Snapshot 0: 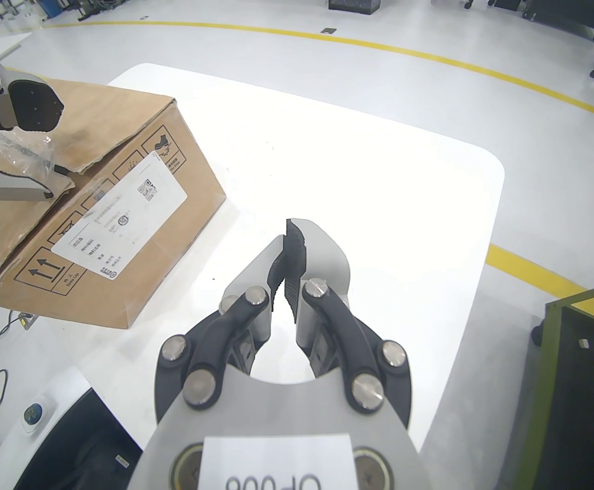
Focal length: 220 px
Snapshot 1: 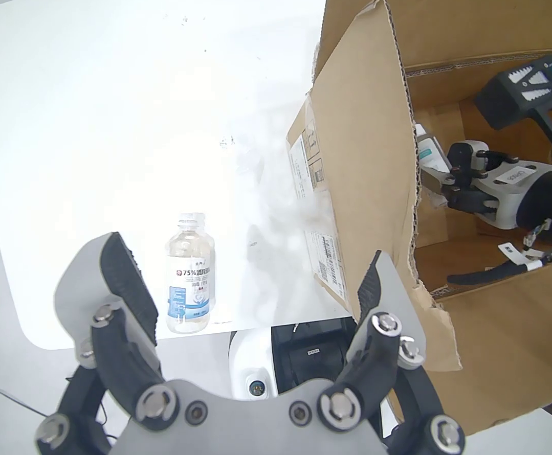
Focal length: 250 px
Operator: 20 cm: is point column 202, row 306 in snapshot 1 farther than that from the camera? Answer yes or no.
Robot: yes
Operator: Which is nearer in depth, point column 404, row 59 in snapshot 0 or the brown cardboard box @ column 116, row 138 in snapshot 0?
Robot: the brown cardboard box @ column 116, row 138 in snapshot 0
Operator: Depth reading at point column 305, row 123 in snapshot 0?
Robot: approximately 43 cm
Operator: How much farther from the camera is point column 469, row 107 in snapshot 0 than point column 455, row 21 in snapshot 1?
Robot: 107 cm
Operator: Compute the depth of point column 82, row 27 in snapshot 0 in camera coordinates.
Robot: approximately 306 cm
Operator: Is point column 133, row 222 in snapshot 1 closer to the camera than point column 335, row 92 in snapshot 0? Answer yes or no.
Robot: yes
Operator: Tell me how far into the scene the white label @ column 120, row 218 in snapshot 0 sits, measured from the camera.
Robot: approximately 23 cm
